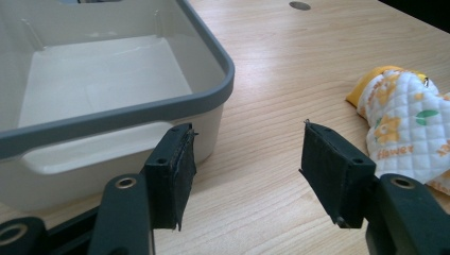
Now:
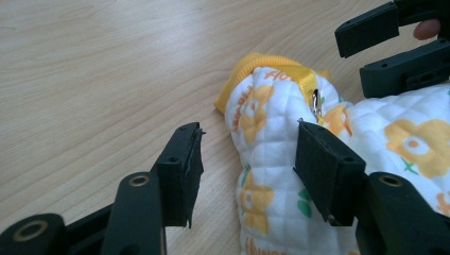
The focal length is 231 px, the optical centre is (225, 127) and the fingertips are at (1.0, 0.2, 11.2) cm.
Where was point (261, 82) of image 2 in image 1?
[391, 73]
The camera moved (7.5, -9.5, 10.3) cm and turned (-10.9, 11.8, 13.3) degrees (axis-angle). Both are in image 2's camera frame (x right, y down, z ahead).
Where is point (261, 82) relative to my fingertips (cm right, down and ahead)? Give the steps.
Match in image 1: (391, 73)
Lens distortion: small
Corrected for the turn = (391, 73) rotated by (10.9, -11.8, -13.3) degrees = (317, 2)
Shift in y = 2 - 82 = -80 px
Pixels from centre = 2 - 127 = -125 px
Depth = (focal length × move down - pixels from centre × move ahead) / shift = (231 × (-9.5) - (-125) × 10.3) / (-80) = (-2194.5 - (-1287.5)) / (-80) = -907 / (-80) = 11.3 cm
Right of the camera = (x - centre x) × depth / focal length = (261 - 225) × 11.3 / 231 = 1.8 cm
Down from the camera = (y - centre y) × depth / focal length = (82 - 127) × 11.3 / 231 = -2.2 cm
From the fingertips = (right, down, depth) - fingertips = (1.8, -2.2, 11.3) - (1.0, 0.2, 11.2) = (0.8, -2.4, 0.1) cm
Between the fingers? no
